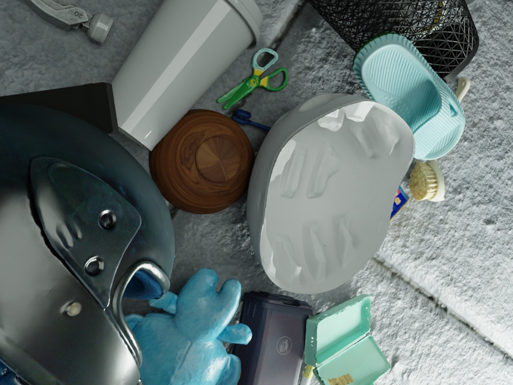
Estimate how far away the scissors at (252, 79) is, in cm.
72.3
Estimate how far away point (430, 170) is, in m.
0.884
